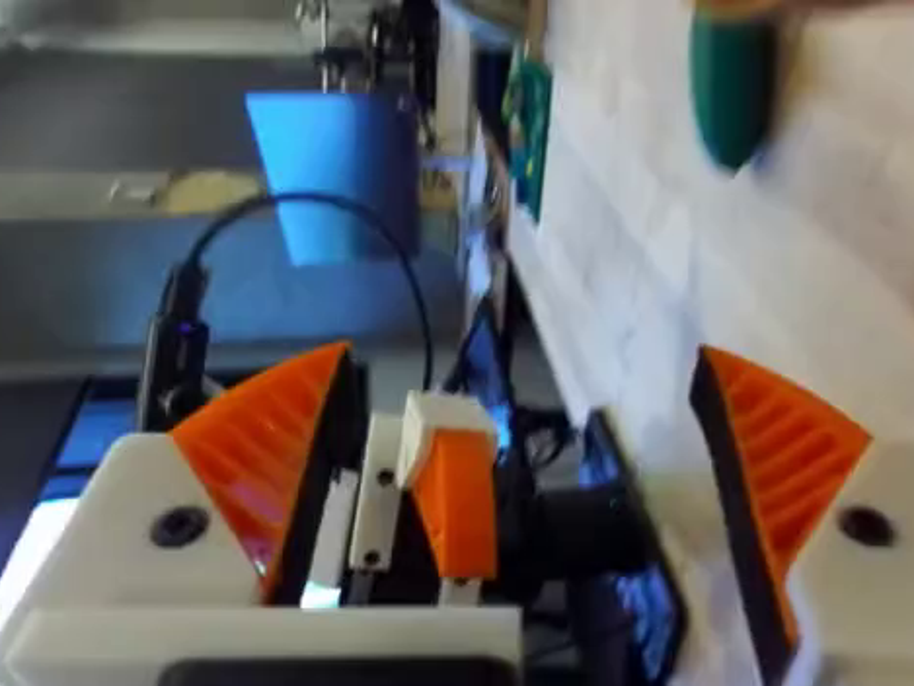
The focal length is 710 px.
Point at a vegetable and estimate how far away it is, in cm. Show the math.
Location: (733, 88)
Edges: (695, 90), (775, 95)
Size in the image = sqrt((775 - 695)^2 + (95 - 90)^2) = 80 px
Actual size: about 3.5 cm
Depth = focal length * actual size / size in the image = 710 * 3.5 / 80 = 31.1 cm
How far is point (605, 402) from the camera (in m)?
0.602
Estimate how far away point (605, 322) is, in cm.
59.3
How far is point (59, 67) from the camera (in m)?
4.793
